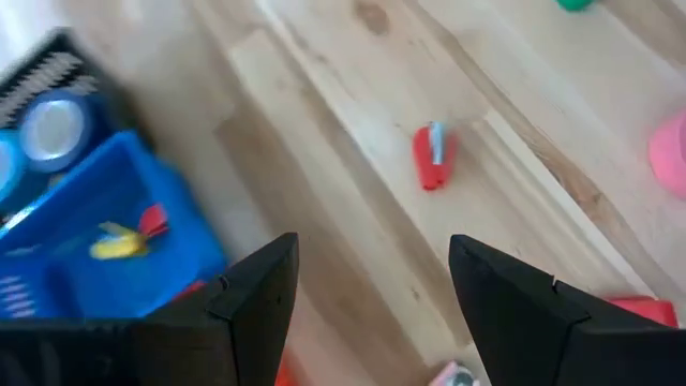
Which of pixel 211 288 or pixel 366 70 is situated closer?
pixel 211 288

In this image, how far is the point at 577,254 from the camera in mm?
213

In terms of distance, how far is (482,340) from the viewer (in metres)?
0.087

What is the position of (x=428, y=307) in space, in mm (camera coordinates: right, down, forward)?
(54, 73, 228)

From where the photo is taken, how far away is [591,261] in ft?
0.691

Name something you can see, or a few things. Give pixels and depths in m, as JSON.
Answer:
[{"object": "small red stapler", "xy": [429, 157], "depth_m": 0.230}]

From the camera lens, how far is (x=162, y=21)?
1.035 ft

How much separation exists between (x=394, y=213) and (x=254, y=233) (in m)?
0.107

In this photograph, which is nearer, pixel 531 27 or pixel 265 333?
pixel 265 333

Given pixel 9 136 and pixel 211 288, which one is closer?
pixel 211 288

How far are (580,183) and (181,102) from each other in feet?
1.013

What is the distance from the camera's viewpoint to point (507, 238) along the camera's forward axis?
22.3 cm

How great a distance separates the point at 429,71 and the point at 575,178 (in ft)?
0.398

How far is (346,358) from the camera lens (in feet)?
0.768

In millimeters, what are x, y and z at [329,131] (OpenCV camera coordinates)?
(-12, -49, 262)

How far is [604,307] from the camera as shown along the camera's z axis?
63 millimetres

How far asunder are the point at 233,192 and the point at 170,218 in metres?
0.061

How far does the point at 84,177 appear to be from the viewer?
0.765 feet
